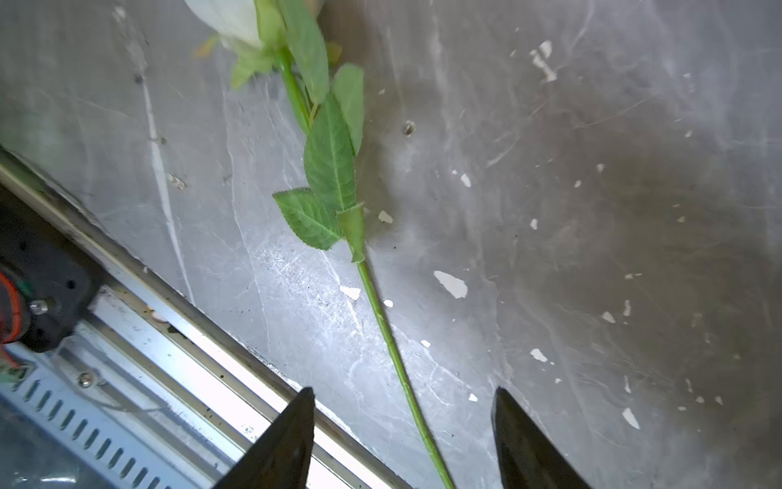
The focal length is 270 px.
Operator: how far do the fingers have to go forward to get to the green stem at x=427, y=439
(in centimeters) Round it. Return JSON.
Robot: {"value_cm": 6}
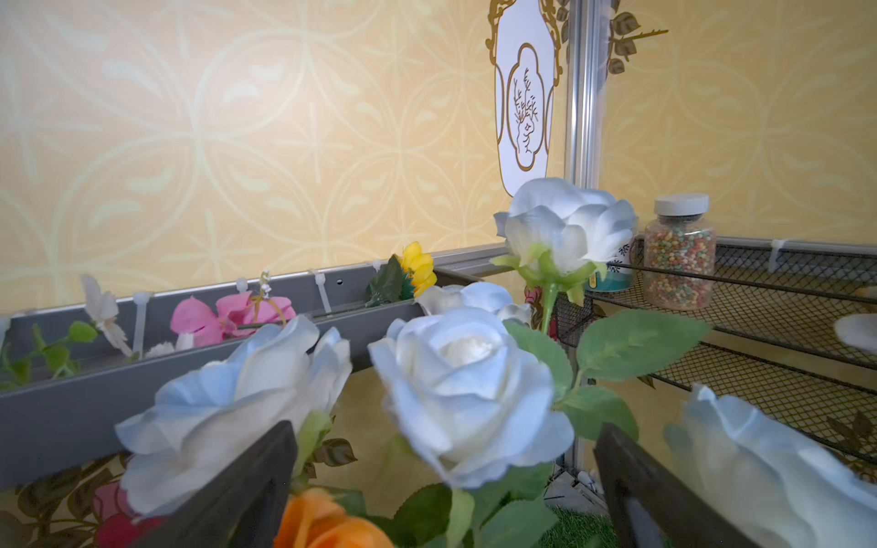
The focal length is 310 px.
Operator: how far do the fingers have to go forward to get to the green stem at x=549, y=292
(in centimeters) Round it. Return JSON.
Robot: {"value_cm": 10}
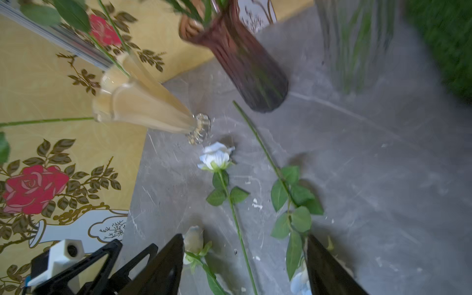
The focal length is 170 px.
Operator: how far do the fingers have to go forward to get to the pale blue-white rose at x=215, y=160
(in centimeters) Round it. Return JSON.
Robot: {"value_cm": 25}
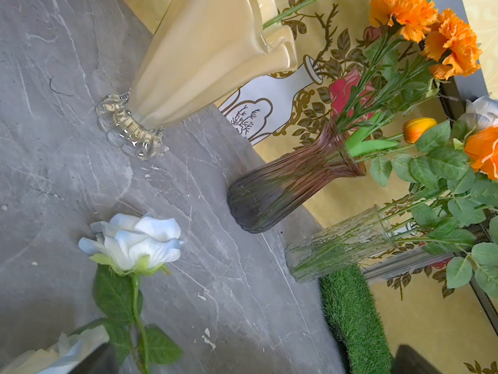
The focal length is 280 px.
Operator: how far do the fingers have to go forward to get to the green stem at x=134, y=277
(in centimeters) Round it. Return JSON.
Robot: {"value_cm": 16}
